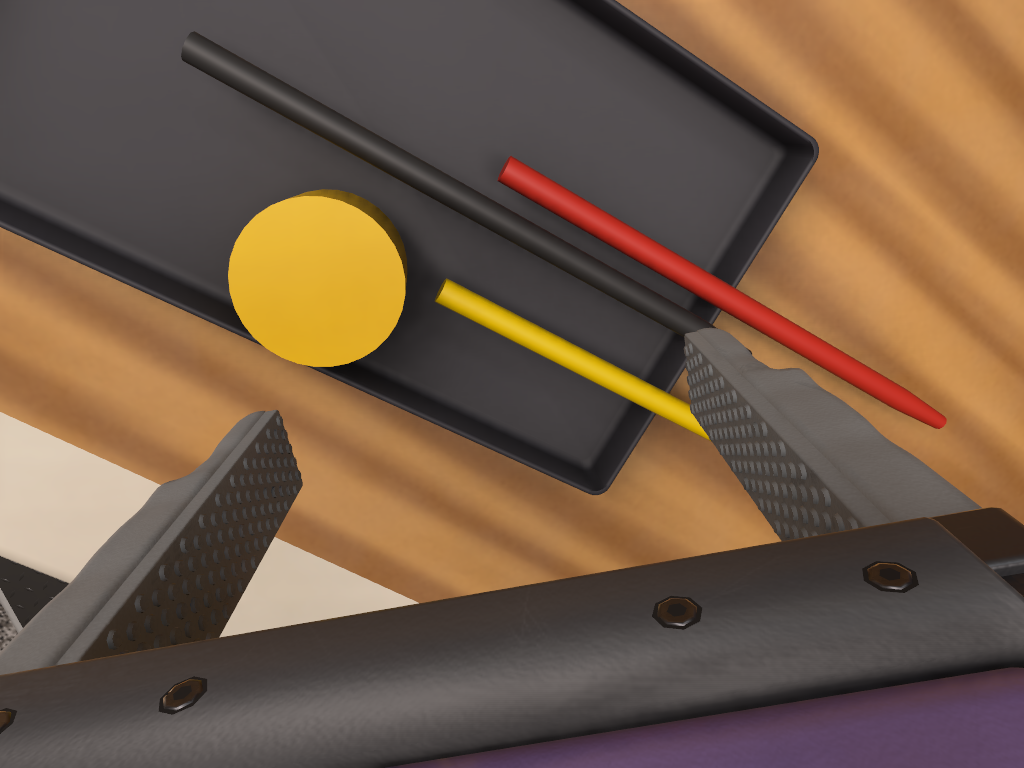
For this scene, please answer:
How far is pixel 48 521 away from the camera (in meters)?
0.35

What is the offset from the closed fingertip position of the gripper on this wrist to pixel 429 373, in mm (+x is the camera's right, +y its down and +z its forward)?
(-35, -13, 161)

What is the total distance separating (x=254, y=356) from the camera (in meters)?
0.34

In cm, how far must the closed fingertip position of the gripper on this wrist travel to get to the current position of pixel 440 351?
16.2

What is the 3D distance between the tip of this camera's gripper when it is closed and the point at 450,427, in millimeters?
145

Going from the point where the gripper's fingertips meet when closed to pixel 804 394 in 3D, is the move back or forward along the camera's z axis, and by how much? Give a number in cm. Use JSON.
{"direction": "back", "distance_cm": 5.6}

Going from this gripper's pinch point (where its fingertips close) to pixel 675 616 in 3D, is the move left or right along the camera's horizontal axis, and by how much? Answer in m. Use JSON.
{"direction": "right", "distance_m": 0.023}

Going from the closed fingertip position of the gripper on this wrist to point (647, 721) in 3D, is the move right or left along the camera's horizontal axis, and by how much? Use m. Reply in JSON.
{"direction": "right", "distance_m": 0.018}

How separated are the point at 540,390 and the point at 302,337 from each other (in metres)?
0.13

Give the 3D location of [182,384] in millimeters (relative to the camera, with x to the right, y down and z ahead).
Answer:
(-163, 0, 335)

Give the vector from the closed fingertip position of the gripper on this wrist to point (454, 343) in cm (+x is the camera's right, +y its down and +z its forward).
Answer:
(-2.2, -2.8, 15.7)

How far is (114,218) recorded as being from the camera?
0.30 m

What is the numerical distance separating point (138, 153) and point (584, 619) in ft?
1.02

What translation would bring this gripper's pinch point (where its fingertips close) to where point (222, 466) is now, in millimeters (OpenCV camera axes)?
(-59, 11, -33)

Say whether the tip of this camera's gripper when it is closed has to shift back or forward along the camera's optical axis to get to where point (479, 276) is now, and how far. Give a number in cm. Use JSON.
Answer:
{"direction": "forward", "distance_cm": 14.8}

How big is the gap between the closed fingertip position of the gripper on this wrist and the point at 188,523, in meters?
0.08

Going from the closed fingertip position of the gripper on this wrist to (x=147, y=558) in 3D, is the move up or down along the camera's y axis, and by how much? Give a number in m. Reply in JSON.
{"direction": "down", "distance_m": 0.023}

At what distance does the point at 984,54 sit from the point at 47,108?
1.428ft

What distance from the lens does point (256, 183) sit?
30.6 cm

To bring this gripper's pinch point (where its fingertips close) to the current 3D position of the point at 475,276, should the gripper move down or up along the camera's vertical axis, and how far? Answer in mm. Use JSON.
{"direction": "up", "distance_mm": 61}
